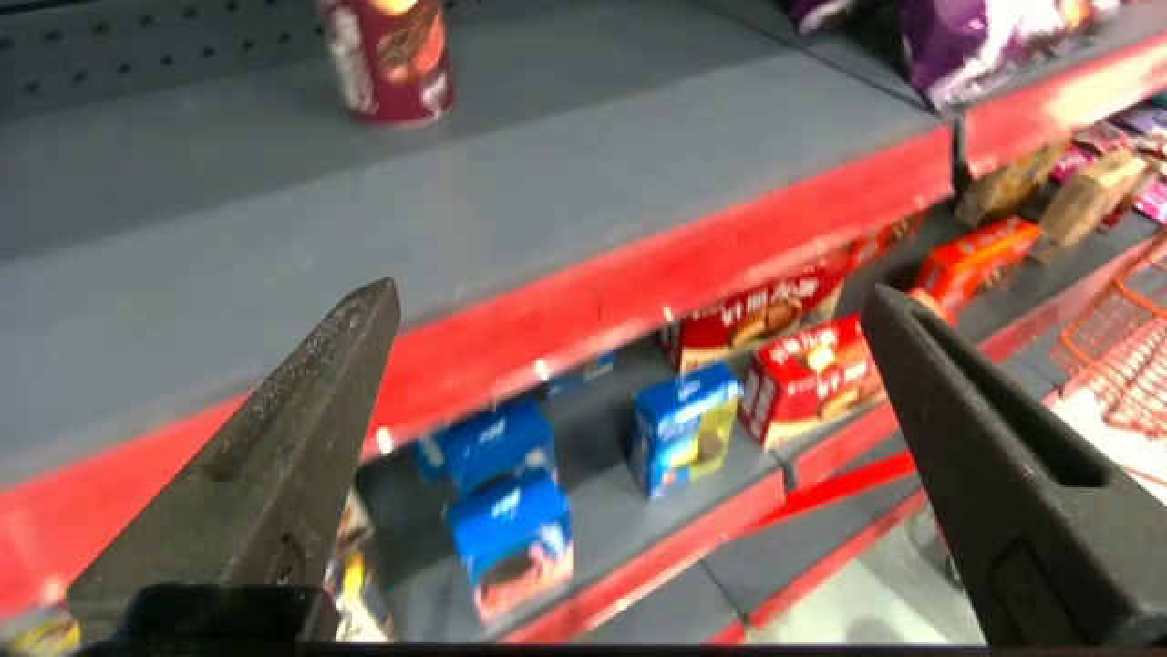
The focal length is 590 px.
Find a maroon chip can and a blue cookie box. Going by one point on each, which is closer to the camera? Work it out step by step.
Maroon chip can: at (387, 33), depth ≈ 29.4 cm
Blue cookie box: at (500, 444), depth ≈ 49.4 cm
Comparison: 29.4 < 49.4
Closer: maroon chip can
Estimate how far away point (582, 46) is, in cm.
41.7
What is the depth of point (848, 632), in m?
0.951
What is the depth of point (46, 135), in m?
0.325
